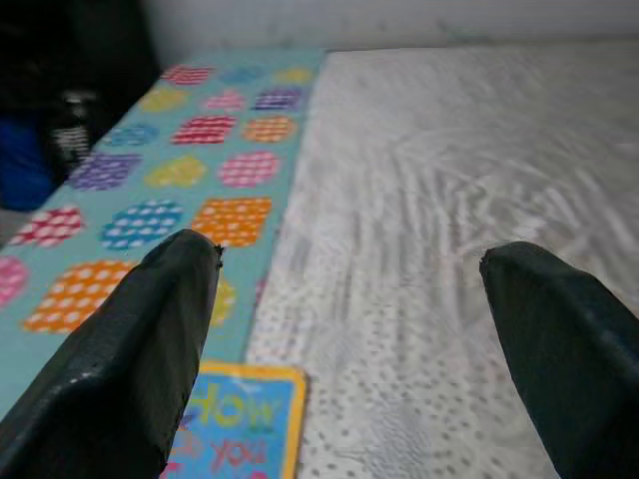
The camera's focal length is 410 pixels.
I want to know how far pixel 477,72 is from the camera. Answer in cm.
109.6 cm.

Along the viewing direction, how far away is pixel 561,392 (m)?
0.073 m.

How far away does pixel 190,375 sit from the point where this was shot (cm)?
8.5 cm.

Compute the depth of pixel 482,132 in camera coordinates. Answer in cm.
83.8 cm.

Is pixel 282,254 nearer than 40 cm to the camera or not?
No.

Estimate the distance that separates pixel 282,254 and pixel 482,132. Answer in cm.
51.8 cm.

